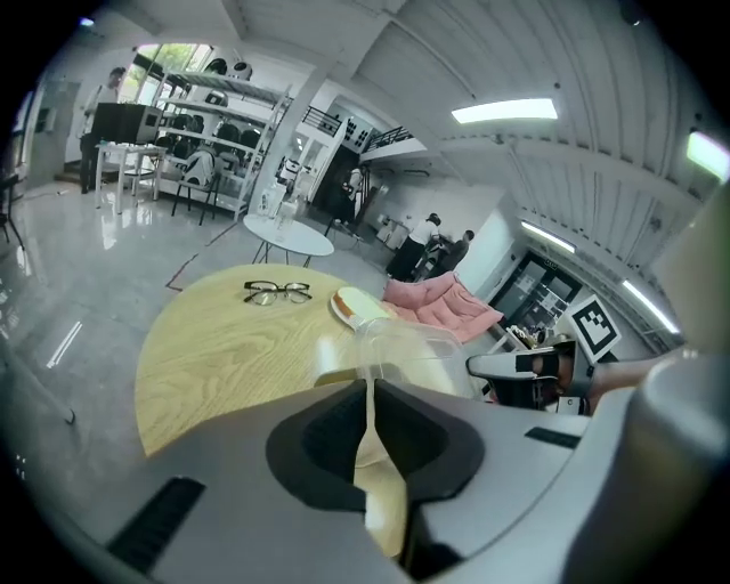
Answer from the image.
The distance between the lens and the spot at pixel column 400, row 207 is 191.5 inches.
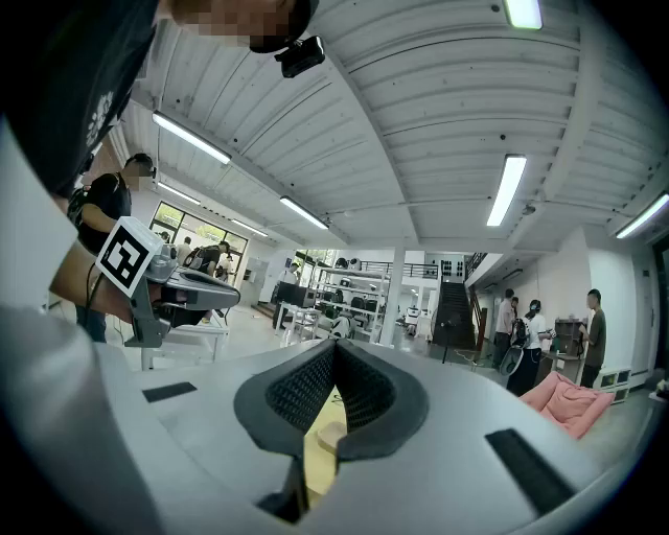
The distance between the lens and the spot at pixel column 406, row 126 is 48.8 inches.
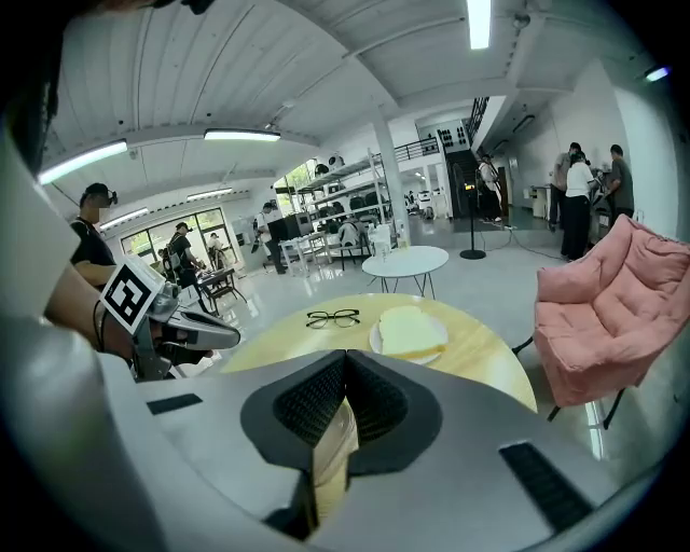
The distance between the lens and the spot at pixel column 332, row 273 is 121.9 inches.
